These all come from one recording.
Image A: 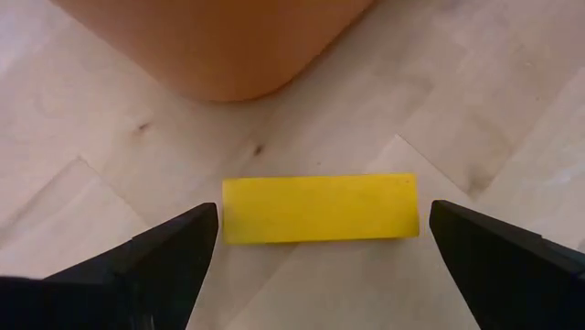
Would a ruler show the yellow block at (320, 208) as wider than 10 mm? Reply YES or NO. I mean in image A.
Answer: YES
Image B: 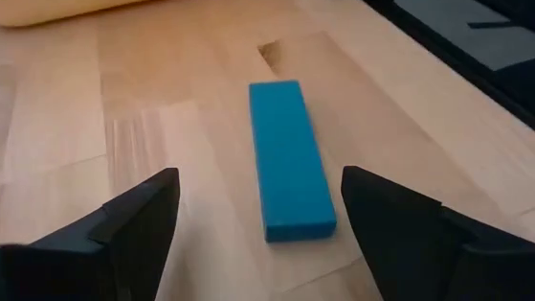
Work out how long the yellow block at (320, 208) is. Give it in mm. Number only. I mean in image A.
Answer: 73
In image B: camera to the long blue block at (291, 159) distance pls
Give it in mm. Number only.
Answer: 116
